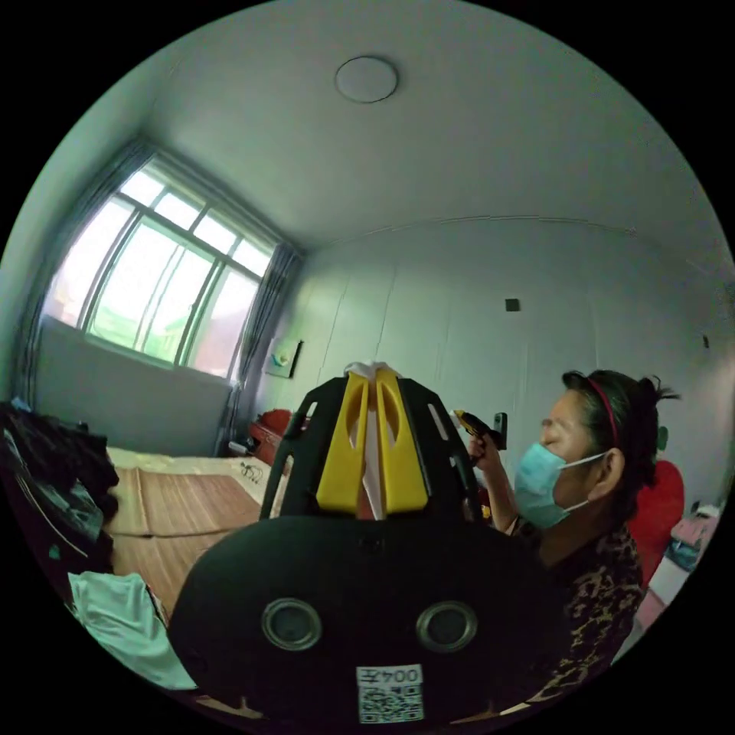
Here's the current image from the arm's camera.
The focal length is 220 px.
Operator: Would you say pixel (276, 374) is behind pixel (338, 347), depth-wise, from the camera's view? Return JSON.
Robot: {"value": true}
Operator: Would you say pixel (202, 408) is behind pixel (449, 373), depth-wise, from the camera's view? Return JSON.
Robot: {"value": true}
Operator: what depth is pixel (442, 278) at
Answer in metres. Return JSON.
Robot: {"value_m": 1.98}
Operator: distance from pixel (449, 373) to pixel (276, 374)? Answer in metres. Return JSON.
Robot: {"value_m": 2.24}
